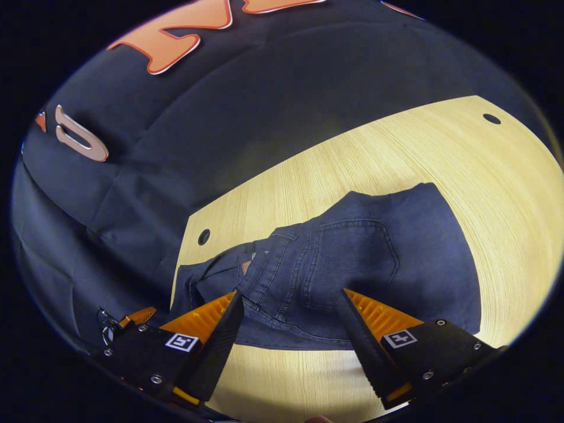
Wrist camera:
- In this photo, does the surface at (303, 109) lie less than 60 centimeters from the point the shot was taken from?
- Yep.
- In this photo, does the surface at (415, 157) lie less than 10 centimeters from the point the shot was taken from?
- Nope.
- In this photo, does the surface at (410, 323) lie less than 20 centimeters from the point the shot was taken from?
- Yep.
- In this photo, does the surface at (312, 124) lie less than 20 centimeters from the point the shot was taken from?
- Nope.
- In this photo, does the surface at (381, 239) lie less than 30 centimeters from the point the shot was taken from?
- Yep.
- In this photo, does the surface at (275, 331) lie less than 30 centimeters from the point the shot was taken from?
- Yep.
